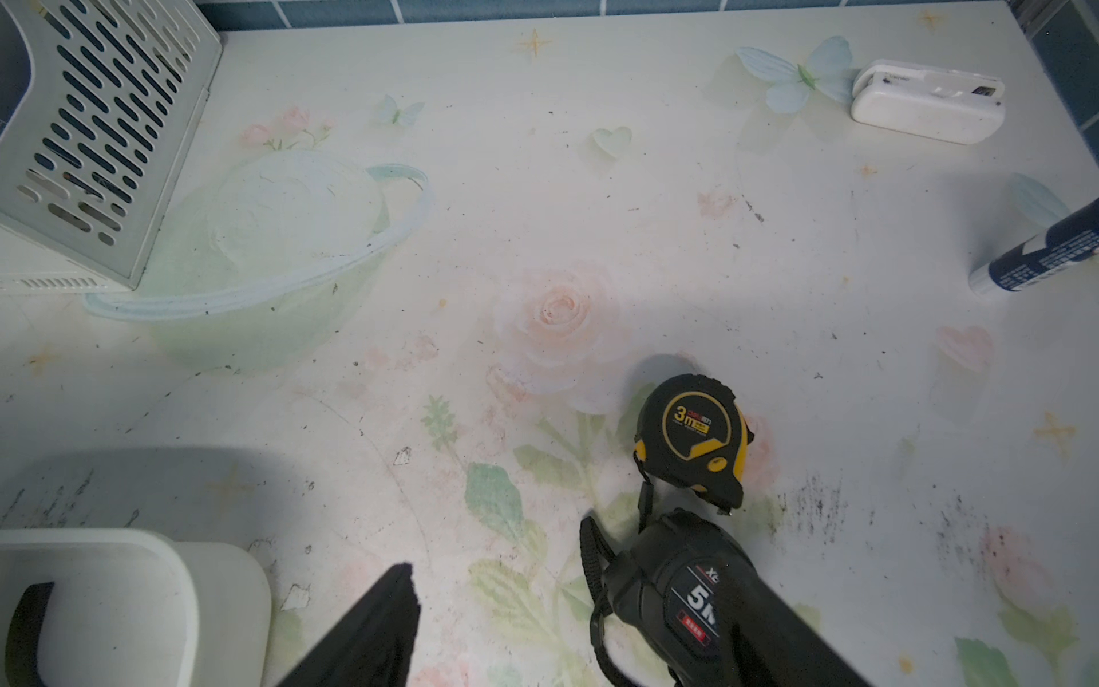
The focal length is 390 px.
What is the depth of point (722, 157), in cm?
33.0
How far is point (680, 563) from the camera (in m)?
0.188
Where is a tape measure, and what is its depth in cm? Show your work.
Pixel: (692, 435)
Opposite edges: (639, 416), (745, 455)
Size in pixels = sqrt((745 - 639)**2 + (455 - 416)**2) = 113 px
Actual size ~ 6.2 cm
Depth = focal length * actual size / size in pixels = 390 * 6.2 / 113 = 21.4 cm
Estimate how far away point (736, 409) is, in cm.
22.6
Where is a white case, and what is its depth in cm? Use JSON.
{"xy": [913, 98], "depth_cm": 31.0}
